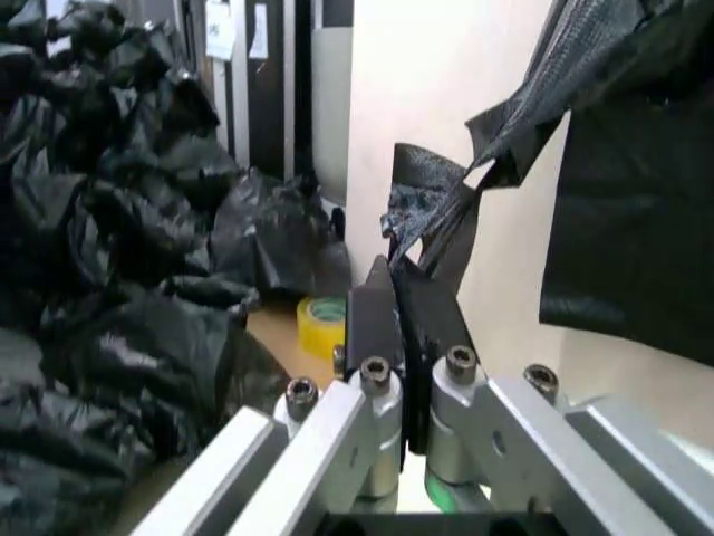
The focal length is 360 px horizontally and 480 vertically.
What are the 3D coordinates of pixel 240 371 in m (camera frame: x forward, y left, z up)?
(0.478, 0.149, -0.100)

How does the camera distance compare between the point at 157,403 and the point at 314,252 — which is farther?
the point at 314,252

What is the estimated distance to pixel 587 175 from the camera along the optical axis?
1.179 feet

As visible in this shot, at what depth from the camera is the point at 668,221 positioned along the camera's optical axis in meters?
0.333

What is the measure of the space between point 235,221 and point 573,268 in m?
0.619

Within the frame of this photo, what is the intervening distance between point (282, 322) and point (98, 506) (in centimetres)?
34.9

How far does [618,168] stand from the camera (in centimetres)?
34.4

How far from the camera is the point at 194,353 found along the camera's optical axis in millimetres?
456

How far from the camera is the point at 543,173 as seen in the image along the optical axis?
0.453 metres

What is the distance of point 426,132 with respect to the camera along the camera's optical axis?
0.600 meters

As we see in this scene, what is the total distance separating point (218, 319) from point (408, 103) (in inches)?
16.12

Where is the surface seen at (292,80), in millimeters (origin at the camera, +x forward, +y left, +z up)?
(1129, 189, 442)

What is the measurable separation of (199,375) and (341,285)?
33.3 centimetres

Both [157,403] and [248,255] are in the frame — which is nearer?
[157,403]

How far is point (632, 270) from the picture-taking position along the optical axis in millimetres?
361

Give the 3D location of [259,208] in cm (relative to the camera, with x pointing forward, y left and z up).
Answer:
(78.5, 20.4, 10.1)

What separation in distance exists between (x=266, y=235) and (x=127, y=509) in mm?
429

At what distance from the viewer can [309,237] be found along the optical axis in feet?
2.697

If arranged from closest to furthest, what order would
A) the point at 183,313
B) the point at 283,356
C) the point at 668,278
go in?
1. the point at 668,278
2. the point at 183,313
3. the point at 283,356

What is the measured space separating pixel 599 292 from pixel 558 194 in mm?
89

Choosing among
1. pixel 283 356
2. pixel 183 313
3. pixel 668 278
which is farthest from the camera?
pixel 283 356

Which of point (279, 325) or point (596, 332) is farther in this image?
point (279, 325)

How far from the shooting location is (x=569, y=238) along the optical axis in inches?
14.98
